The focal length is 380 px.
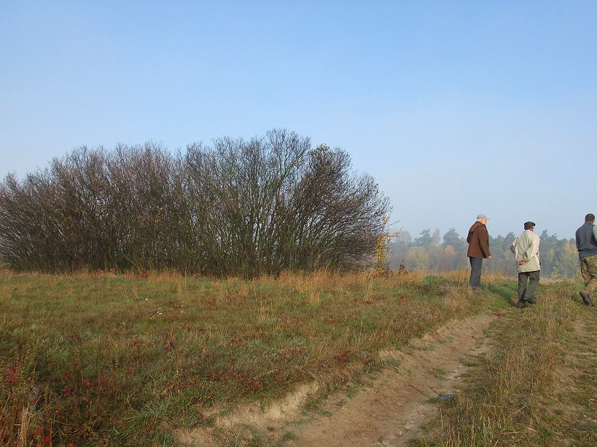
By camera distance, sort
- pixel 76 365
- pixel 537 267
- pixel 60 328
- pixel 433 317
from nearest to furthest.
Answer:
pixel 76 365
pixel 60 328
pixel 433 317
pixel 537 267

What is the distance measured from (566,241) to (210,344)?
9026 cm

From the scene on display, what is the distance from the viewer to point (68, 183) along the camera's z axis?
684 inches

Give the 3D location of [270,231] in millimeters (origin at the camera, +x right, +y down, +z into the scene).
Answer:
(-1210, 342, 16660)

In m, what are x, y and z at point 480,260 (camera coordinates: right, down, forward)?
(5.05, 1.05, 10.39)

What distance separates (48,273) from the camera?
56.7ft

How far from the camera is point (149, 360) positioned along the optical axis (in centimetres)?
432

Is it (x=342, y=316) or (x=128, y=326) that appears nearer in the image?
(x=128, y=326)

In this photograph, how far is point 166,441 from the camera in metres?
3.04

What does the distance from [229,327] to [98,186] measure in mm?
14251

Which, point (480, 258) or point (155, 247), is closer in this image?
point (480, 258)

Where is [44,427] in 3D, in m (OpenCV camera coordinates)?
(-1.85, 1.49, 2.81)

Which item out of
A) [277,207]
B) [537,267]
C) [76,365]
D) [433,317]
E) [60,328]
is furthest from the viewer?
[277,207]

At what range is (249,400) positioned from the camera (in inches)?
145

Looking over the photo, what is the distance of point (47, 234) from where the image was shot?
58.9 feet

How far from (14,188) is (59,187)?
3.27 meters

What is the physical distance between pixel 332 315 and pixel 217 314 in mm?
2130

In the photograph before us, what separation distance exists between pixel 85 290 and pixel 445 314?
27.4 feet

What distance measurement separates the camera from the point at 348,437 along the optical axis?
359 centimetres

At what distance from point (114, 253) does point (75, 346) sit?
15.1 meters

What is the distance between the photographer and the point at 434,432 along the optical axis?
3.48 m

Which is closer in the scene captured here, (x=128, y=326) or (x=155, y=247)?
(x=128, y=326)

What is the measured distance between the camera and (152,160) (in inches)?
702
